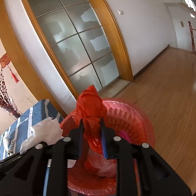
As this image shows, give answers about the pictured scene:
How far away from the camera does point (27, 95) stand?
2.487 ft

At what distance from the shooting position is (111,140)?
7.5 cm

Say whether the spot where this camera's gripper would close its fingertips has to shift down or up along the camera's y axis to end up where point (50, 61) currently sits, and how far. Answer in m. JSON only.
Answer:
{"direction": "up", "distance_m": 0.400}

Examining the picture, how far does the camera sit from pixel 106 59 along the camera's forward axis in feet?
4.819

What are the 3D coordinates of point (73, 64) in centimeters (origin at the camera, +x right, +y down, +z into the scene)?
(-34.2, -46.4, 120.7)

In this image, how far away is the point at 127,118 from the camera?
282 millimetres

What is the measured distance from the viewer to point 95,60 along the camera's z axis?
1.371 meters

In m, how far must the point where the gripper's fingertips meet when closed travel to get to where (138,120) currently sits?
0.146

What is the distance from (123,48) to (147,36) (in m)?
0.886

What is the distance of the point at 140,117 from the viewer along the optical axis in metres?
0.205

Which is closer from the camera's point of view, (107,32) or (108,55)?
(107,32)

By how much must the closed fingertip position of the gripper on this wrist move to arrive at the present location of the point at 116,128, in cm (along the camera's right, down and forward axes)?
(8.4, 8.6, 23.1)

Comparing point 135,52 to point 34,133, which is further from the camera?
point 135,52

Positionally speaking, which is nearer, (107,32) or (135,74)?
(107,32)

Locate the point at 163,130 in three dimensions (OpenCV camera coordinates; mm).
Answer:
(699, 334, 758)

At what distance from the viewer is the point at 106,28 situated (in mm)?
1136

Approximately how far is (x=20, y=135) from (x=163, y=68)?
2265mm

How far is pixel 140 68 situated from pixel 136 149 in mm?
1832

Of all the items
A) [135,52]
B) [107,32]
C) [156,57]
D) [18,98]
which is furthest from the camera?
[156,57]

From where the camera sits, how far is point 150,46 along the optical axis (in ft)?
5.198

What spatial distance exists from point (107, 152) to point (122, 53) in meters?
1.475

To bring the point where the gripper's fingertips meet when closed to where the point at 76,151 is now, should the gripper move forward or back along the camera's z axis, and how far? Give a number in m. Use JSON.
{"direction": "back", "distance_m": 0.065}

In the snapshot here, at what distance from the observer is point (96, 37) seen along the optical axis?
1.224 meters

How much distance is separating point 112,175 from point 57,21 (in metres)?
1.518

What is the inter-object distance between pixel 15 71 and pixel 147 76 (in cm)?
194.7

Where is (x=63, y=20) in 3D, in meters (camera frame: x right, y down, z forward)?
(-0.440, -1.053, 0.865)

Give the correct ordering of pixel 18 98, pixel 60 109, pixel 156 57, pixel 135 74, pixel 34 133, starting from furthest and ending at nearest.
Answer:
pixel 156 57 > pixel 135 74 > pixel 60 109 > pixel 18 98 > pixel 34 133
